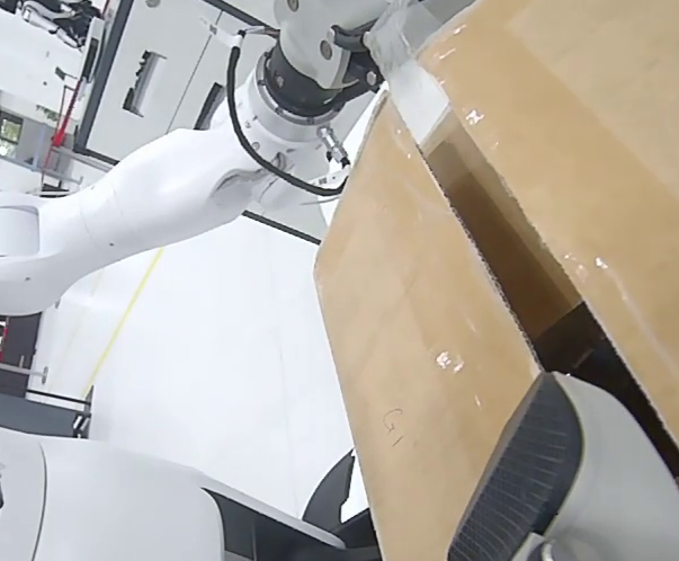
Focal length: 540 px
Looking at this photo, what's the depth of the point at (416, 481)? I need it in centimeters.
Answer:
23.4 cm
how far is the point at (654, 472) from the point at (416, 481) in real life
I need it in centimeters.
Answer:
15.8 cm
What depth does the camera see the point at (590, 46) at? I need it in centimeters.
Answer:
23.5 cm
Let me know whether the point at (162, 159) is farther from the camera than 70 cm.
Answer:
no
